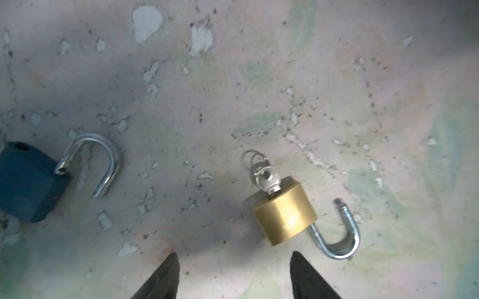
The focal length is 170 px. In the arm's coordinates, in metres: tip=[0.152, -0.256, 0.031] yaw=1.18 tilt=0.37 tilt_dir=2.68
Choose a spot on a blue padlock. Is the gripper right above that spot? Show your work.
Blue padlock: pixel (35, 179)
Going straight down, the gripper lands at: (230, 236)
Offset right in the image ≈ -0.119 m
Offset up in the image ≈ 0.041 m
Image right, in the arm's axes = (cos(yaw), sin(yaw)) = (cos(1.18), sin(1.18)) = (0.381, 0.925)
Image up, in the arm's axes = (-sin(yaw), cos(yaw)) = (-0.925, 0.381)
Move = offset right * image right + offset up * image up = -0.119 * (0.381, 0.925) + 0.041 * (-0.925, 0.381) = (-0.083, -0.094) m
Goal = tip + move = (0.152, -0.256) + (-0.083, -0.094) = (0.069, -0.350) m
Length of the move = sqrt((-0.083)^2 + (-0.094)^2) = 0.125 m
Lined up (within 0.02 m)? 0.125 >= 0.02, so no
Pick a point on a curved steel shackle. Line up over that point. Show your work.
Curved steel shackle: pixel (83, 138)
Going straight down, the gripper lands at: (230, 236)
Offset right in the image ≈ -0.094 m
Offset up in the image ≈ 0.064 m
Image right, in the arm's axes = (cos(yaw), sin(yaw)) = (cos(1.18), sin(1.18)) = (0.381, 0.925)
Image up, in the arm's axes = (-sin(yaw), cos(yaw)) = (-0.925, 0.381)
Move = offset right * image right + offset up * image up = -0.094 * (0.381, 0.925) + 0.064 * (-0.925, 0.381) = (-0.095, -0.063) m
Goal = tip + move = (0.152, -0.256) + (-0.095, -0.063) = (0.057, -0.319) m
Length of the move = sqrt((-0.095)^2 + (-0.063)^2) = 0.114 m
Lined up to begin with (within 0.02 m)? 0.114 >= 0.02, so no
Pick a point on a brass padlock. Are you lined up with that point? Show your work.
Brass padlock: pixel (285, 213)
Going straight down, the gripper lands at: (230, 236)
Offset right in the image ≈ 0.034 m
Offset up in the image ≈ 0.019 m
Image right, in the arm's axes = (cos(yaw), sin(yaw)) = (cos(1.18), sin(1.18)) = (0.381, 0.925)
Image up, in the arm's axes = (-sin(yaw), cos(yaw)) = (-0.925, 0.381)
Move = offset right * image right + offset up * image up = 0.034 * (0.381, 0.925) + 0.019 * (-0.925, 0.381) = (-0.005, 0.039) m
Goal = tip + move = (0.152, -0.256) + (-0.005, 0.039) = (0.147, -0.217) m
Length of the move = sqrt((-0.005)^2 + 0.039^2) = 0.039 m
Lined up (within 0.02 m)? 0.039 >= 0.02, so no
